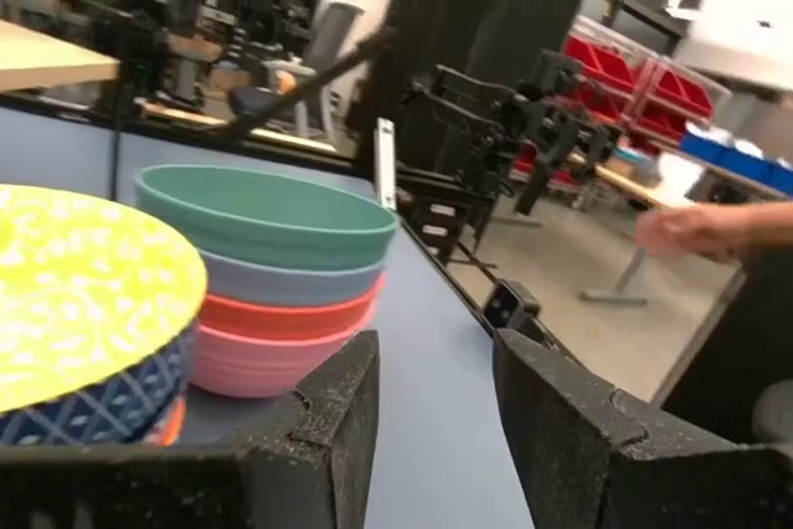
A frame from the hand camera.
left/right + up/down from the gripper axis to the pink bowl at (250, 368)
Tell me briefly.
Slide 90 mm to the left and 87 mm down.

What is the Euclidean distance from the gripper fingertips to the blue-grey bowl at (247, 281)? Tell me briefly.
Approximately 154 mm.

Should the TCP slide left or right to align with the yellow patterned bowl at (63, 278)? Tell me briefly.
Left for the yellow patterned bowl at (63, 278).

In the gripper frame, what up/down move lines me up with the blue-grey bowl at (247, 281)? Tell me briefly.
Move 32 mm down.

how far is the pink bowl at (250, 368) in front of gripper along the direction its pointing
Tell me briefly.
132 mm forward.

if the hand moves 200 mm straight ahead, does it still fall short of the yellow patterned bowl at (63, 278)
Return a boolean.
false

